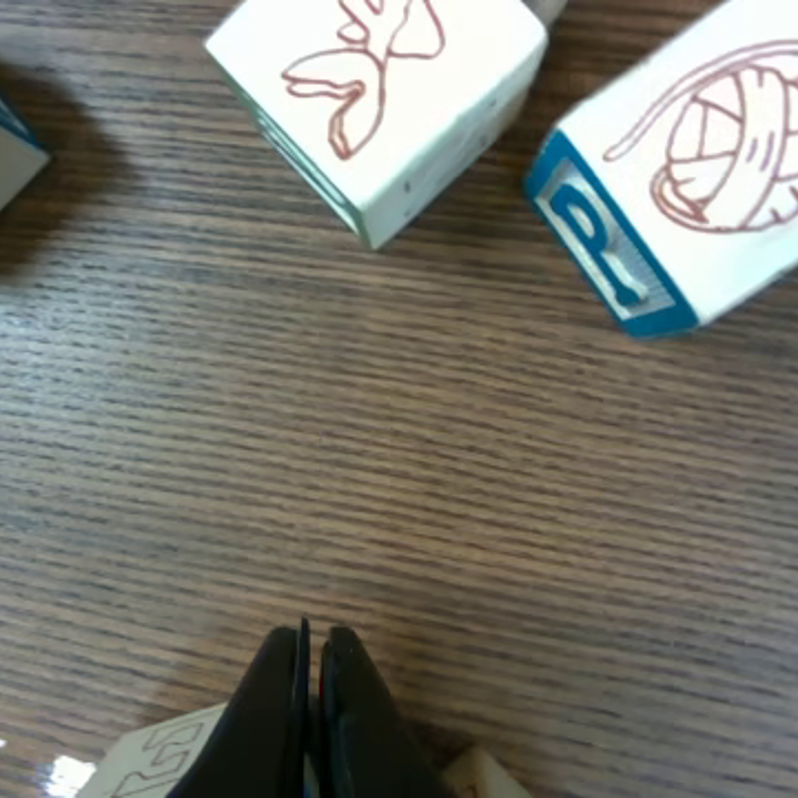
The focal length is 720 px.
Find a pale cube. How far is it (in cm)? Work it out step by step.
Pixel: (741, 151)
Opposite edges: (649, 58), (795, 265)
Size in the image = √((795 − 649)² + (265 − 58)²) = 253 px
Real size ≈ 2.8 cm
Depth = focal length × real size / size in the image = 720 × 2.8 / 253 = 8.0 cm
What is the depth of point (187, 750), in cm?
10.4
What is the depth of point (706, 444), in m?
0.11
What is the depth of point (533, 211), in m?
0.11
